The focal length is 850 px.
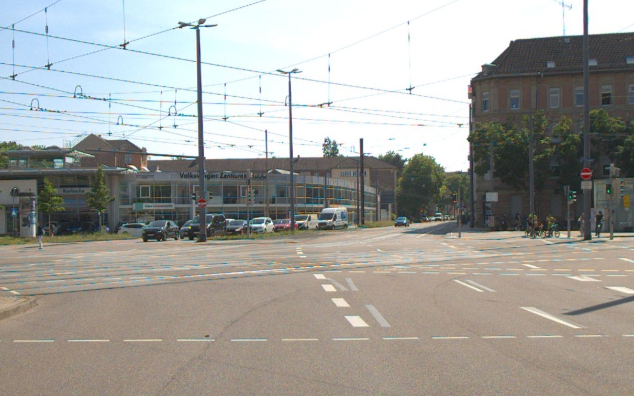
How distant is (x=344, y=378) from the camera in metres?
8.44

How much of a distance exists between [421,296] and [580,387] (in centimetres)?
938

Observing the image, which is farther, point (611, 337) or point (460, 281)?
point (460, 281)

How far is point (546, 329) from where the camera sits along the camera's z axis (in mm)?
12610

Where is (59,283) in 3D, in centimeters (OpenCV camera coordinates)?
(-619, 197, 2003)

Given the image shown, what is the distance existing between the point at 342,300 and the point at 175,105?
74.7ft

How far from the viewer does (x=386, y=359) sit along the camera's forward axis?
9553 millimetres

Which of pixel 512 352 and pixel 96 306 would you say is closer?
pixel 512 352

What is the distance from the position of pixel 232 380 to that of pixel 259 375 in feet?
1.47

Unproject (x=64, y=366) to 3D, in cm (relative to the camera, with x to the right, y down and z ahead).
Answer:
(-269, 172, 887)

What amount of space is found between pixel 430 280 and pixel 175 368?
13.0 m

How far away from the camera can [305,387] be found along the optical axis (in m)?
7.90

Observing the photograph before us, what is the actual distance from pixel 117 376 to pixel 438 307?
326 inches

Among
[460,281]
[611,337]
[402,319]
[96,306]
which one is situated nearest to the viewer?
[611,337]

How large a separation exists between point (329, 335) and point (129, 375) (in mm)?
3933

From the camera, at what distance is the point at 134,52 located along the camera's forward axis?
20.8 meters

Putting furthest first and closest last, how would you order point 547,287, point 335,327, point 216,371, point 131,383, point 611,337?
point 547,287 → point 335,327 → point 611,337 → point 216,371 → point 131,383

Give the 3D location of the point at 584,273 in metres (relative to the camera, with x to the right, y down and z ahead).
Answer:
(7.42, 2.01, 23.92)

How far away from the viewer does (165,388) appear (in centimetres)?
773

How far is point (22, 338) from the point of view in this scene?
431 inches

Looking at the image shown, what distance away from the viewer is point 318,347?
10569mm

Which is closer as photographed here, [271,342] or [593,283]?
[271,342]

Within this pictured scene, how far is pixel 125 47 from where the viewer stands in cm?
2060
